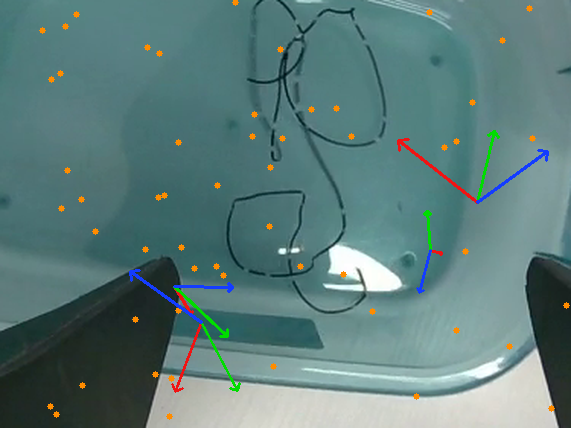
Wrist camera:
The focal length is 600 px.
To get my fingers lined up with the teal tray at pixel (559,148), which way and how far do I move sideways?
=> 12.2 cm to the right.
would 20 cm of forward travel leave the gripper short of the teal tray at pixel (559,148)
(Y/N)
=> N.
